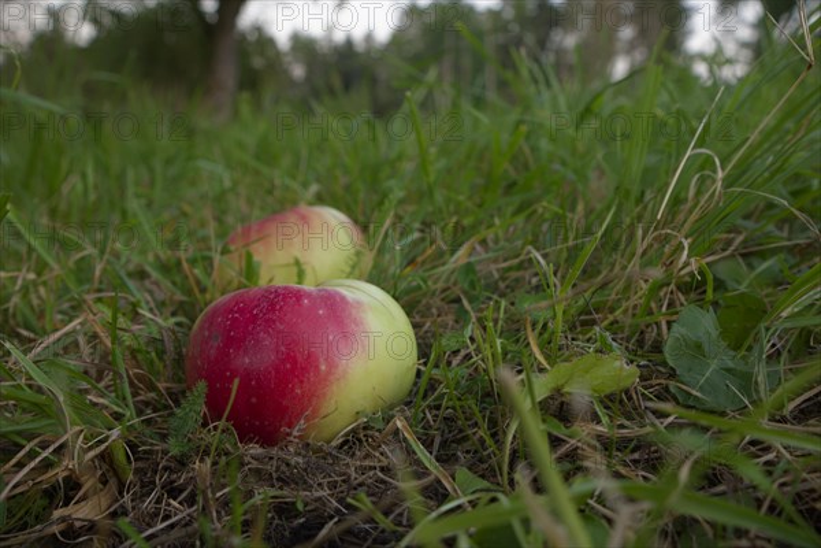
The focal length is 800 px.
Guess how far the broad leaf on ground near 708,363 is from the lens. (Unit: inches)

11.3 in

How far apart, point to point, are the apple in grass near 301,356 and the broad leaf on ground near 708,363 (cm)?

14.5 cm

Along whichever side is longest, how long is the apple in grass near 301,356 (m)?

0.082 m

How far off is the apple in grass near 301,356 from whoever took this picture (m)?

0.284 m

